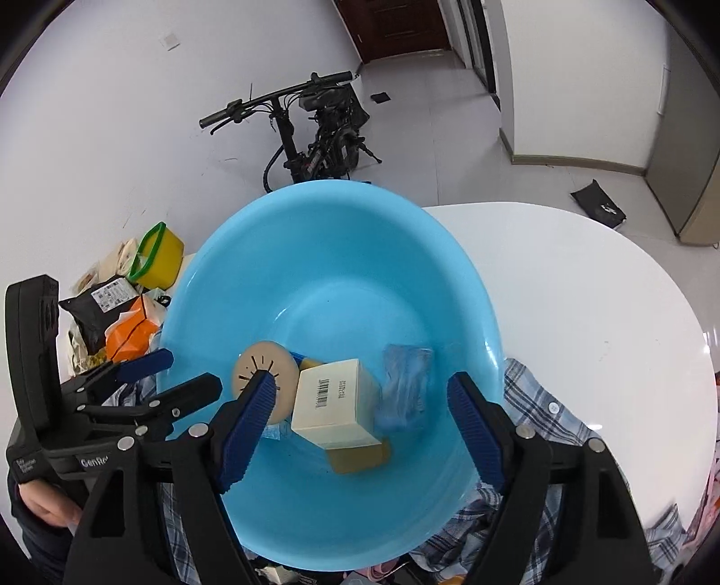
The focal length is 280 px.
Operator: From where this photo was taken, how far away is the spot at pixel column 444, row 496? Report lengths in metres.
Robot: Somewhere near 0.114 metres.
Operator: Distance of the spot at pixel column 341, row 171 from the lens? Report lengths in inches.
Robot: About 51.6 inches from the camera.
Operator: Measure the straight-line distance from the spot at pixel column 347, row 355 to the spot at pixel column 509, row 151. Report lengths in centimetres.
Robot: Looks like 158.6 centimetres.
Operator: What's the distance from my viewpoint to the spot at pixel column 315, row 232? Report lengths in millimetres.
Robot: Its depth is about 240 millimetres.
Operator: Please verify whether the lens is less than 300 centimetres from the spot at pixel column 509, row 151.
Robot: Yes
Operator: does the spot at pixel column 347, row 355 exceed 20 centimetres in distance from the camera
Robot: Yes
